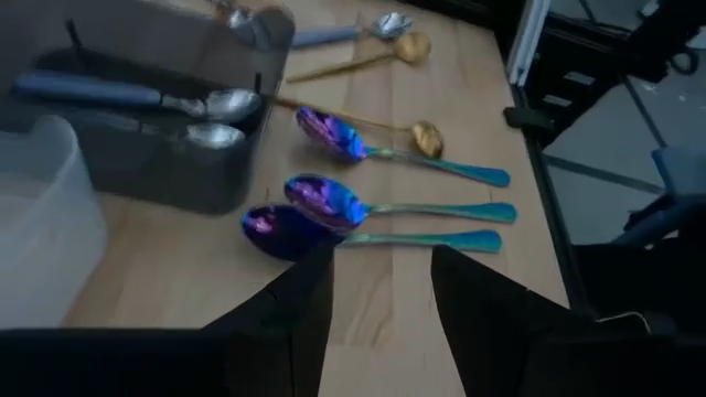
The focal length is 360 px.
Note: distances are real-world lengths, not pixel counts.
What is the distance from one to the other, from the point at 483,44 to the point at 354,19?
0.578 feet

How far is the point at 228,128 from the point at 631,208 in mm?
1997

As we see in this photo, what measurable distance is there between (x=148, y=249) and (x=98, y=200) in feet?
0.156

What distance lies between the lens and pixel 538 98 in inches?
21.93

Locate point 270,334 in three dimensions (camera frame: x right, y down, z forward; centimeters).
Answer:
(-1.3, 2.1, 5.5)

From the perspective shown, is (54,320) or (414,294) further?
(414,294)

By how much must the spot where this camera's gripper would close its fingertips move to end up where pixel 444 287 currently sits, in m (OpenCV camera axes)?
(0.013, 0.003, -0.017)

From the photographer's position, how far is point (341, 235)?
252mm

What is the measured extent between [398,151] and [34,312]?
0.264m

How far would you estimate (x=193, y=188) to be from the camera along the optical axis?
20.9 centimetres

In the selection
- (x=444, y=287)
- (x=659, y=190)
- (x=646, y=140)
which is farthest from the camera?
(x=646, y=140)

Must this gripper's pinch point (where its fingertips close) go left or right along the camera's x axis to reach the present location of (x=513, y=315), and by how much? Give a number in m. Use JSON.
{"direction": "right", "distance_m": 0.018}

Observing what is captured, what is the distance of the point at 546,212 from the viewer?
0.327 m

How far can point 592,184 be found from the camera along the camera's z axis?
169.1 centimetres

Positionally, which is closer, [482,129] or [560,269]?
[560,269]

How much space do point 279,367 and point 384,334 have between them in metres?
0.185

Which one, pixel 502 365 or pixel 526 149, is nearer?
pixel 502 365

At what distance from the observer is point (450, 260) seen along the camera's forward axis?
91 millimetres

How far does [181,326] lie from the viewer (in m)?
0.197

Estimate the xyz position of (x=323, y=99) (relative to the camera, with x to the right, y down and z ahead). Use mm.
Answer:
(-29, -93, 327)

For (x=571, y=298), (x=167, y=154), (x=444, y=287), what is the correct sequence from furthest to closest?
(x=571, y=298)
(x=167, y=154)
(x=444, y=287)

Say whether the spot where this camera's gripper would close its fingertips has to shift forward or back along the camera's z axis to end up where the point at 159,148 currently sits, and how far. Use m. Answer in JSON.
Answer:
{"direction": "forward", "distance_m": 0.067}

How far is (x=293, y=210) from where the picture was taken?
9.18 inches

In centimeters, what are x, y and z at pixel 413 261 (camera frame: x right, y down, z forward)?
(4.2, 4.4, 26.1)

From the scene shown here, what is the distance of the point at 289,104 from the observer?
1.024 ft

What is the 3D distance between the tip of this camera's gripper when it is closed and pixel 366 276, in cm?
13.8

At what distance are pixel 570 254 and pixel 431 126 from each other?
0.540 ft
